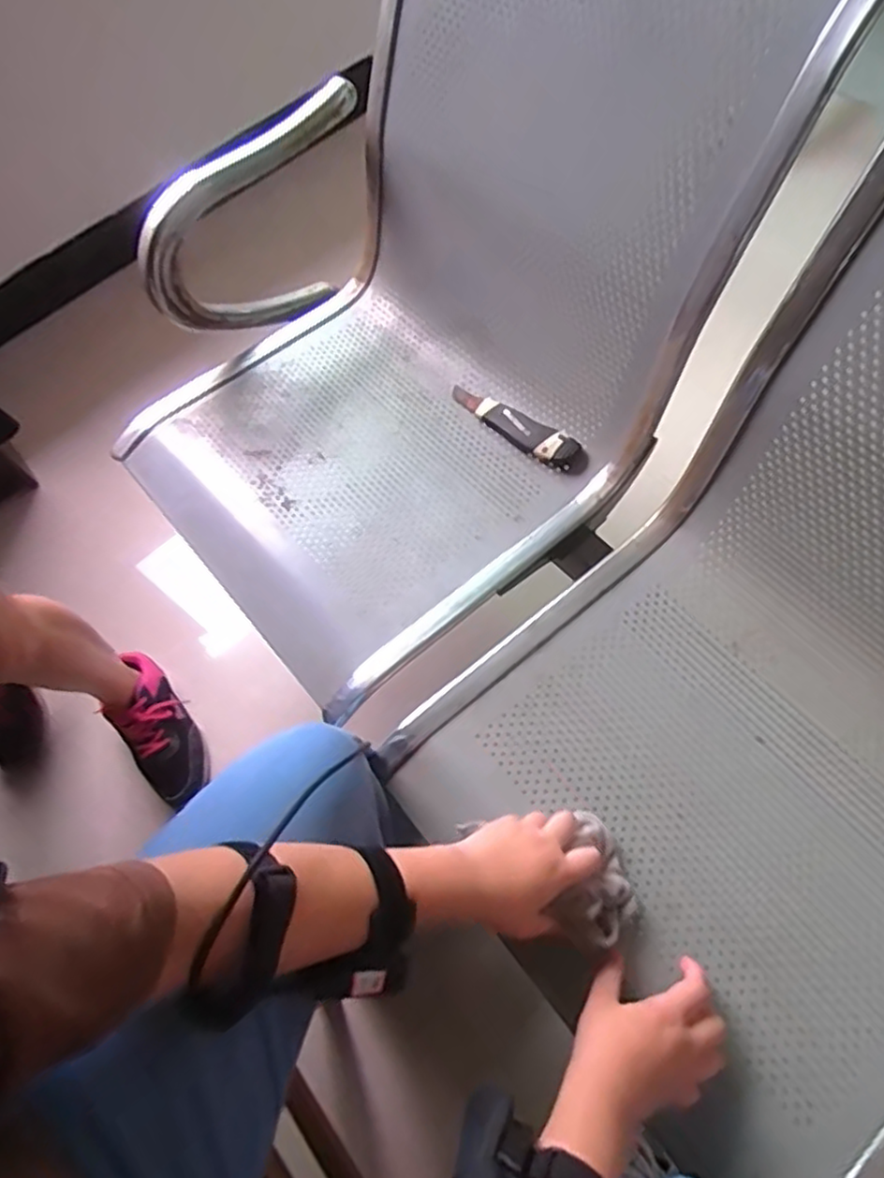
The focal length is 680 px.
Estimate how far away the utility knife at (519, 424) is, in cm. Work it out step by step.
Edge pixels: (451, 395), (585, 463)
True size parallel to the image plane ≈ 18.6 cm
Size in the image = √((585 - 451)² + (463 - 395)²) = 150 px
Distance = focal length × true size / size in the image = 680 × 18.6 / 150 = 84.3 cm
